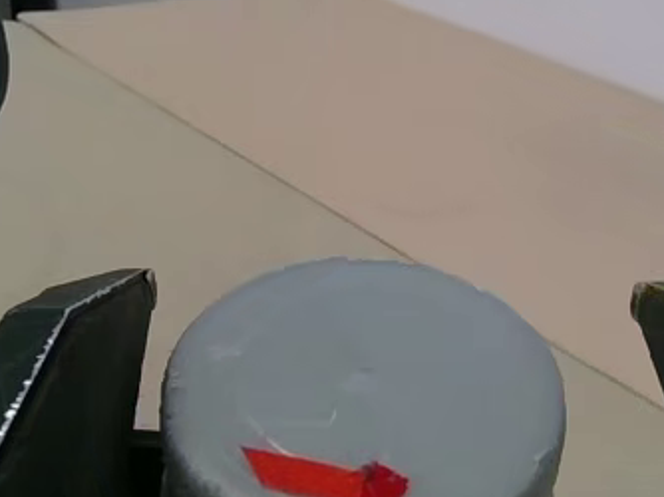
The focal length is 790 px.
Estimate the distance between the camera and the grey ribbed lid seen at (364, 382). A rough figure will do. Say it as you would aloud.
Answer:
eight centimetres
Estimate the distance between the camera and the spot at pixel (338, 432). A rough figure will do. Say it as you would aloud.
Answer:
eight centimetres
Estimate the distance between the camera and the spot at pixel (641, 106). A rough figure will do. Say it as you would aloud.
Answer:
sixty-six centimetres
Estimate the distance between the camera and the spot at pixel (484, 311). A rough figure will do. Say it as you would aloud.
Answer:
nine centimetres
